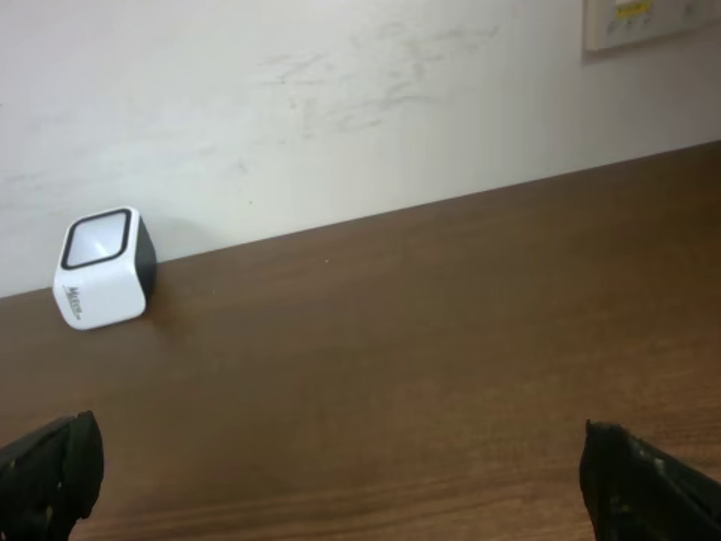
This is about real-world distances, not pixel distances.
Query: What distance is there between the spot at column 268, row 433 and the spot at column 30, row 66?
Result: That's roughly 48.5 cm.
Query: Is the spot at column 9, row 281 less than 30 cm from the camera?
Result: No.
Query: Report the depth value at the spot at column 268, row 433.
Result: 33.7 cm, roughly.
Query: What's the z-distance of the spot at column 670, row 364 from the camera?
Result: Maybe 33.1 cm.
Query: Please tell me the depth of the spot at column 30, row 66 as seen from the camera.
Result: Somewhere near 51.1 cm.
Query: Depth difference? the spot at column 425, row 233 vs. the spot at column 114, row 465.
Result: About 23.3 cm.
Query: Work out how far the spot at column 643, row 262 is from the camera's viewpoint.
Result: Close to 43.9 cm.
